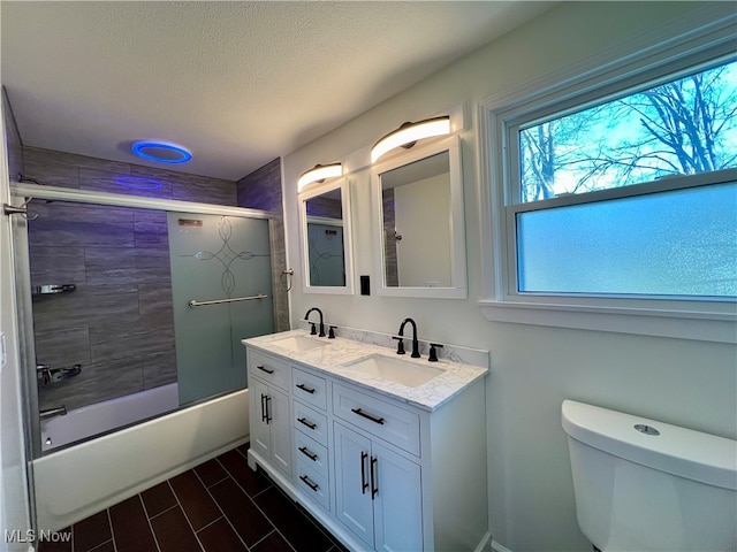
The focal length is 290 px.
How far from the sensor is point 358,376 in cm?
130

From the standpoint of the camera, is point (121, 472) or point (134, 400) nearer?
point (121, 472)

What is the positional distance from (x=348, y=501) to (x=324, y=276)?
4.51 ft

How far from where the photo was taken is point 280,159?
98.7 inches

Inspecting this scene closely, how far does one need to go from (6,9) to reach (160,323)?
7.18 ft

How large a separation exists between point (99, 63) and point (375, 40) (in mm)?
1255

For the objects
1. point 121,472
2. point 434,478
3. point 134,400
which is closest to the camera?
point 434,478

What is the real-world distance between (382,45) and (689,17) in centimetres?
102

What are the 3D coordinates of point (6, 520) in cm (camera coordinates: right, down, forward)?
(-134, 90, 107)

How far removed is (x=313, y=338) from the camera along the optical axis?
211cm

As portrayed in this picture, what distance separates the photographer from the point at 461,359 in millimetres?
1424

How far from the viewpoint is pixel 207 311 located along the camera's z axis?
238 cm

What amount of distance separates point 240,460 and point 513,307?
2.13 metres

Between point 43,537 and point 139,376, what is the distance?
116 cm

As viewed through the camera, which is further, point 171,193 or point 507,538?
point 171,193

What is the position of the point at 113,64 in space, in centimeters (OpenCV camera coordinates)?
(-117, -97, 132)

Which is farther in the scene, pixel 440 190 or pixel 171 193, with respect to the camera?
pixel 171 193

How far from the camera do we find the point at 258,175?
2787 mm

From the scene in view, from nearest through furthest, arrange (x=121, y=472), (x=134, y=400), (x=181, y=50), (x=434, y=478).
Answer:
(x=434, y=478) → (x=181, y=50) → (x=121, y=472) → (x=134, y=400)

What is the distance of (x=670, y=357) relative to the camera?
952 millimetres

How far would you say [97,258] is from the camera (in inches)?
91.4

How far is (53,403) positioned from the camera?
7.00 feet

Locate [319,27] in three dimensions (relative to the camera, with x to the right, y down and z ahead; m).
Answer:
(-0.20, -1.01, 1.17)
